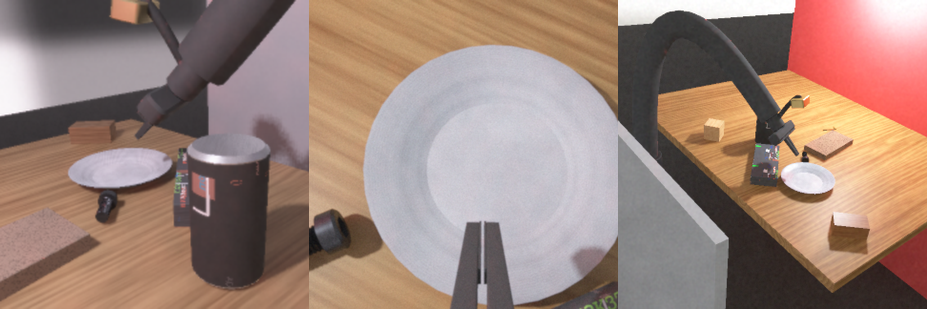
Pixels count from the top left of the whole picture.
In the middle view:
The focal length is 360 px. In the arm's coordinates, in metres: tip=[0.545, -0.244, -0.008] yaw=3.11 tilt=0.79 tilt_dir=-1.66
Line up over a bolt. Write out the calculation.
Bolt: pixel (310, 241)
Going straight down, the gripper lands at: (476, 239)
Offset right in the image ~ -0.092 m
Offset up in the image ~ -0.002 m
Image right, in the arm's axes = (cos(yaw), sin(yaw)) = (cos(3.11), sin(3.11)) = (-1.000, 0.032)
Image up, in the arm's axes = (-sin(yaw), cos(yaw)) = (-0.032, -1.000)
Move = offset right * image right + offset up * image up = -0.092 * (-1.000, 0.032) + (-0.002) * (-0.032, -1.000) = (0.092, -0.001) m
Target = tip + move = (0.545, -0.244) + (0.092, -0.001) = (0.637, -0.245) m
Length of the move = sqrt(0.092**2 + (-0.001)**2) = 0.092 m
Lined up before moving (within 0.02 m)? 0.092 >= 0.02, so no
